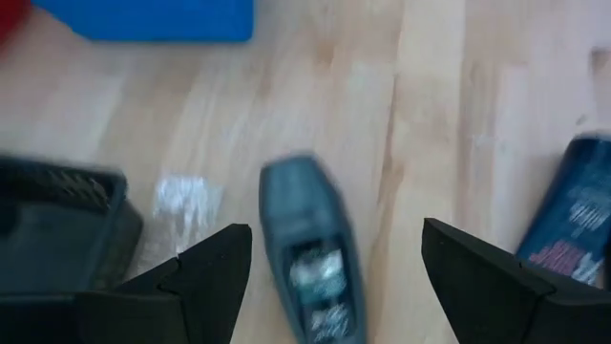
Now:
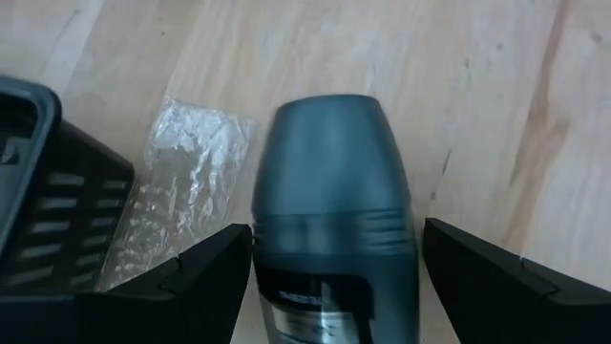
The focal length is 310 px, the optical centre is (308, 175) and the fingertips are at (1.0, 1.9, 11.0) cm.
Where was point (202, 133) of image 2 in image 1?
[190, 194]
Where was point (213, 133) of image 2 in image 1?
[198, 194]
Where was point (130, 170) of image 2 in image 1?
[142, 220]
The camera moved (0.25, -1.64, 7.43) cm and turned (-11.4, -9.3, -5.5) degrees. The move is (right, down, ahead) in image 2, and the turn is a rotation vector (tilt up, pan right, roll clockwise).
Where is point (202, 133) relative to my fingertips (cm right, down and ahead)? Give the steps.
Same point in image 1: (190, 194)
Lens distortion: small
Without the rotation = (190, 194) rotated by (11.4, 9.3, 5.5) degrees = (246, 124)
Disparity in x = 246 − 202 = 44 px
Pixels from centre = 246 − 308 = -62 px
Depth = (focal length × move right − pixels from centre × move ahead) ÷ disparity = (310 × 0.25 − (-62) × 7.43) ÷ 44 = (77.5 − (-460.66)) ÷ 44 = 538.16 ÷ 44 = 12.2 cm
Right of the camera = (x − centre x) × depth ÷ focal length = (202 − 308) × 12.2 ÷ 310 = -4.2 cm
Down from the camera = (y − centre y) × depth ÷ focal length = (133 − 175) × 12.2 ÷ 310 = -1.7 cm
Offset = (right, down, depth) − fingertips = (-4.2, -1.7, 12.2) − (1.0, 1.9, 11.0) = (-5.2, -3.6, 1.2) cm
If I closed now, would that point be between the fingertips? no
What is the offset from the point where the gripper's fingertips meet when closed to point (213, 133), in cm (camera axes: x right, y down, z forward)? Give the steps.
Same point in image 1: (198, 194)
Lens distortion: small
Without the rotation = (198, 194) rotated by (11.4, 9.3, 5.5) degrees = (253, 125)
Disparity in x = 253 − 213 = 40 px
Pixels from centre = 253 − 308 = -55 px
Depth = (focal length × move right − pixels from centre × move ahead) ÷ disparity = (310 × 0.25 − (-55) × 7.43) ÷ 40 = (77.5 − (-408.65)) ÷ 40 = 486.15 ÷ 40 = 12.2 cm
Right of the camera = (x − centre x) × depth ÷ focal length = (213 − 308) × 12.2 ÷ 310 = -3.7 cm
Down from the camera = (y − centre y) × depth ÷ focal length = (133 − 175) × 12.2 ÷ 310 = -1.7 cm
Offset = (right, down, depth) − fingertips = (-3.7, -1.7, 12.2) − (1.0, 1.9, 11.0) = (-4.7, -3.6, 1.2) cm
If I closed now, would that point be between the fingertips? no
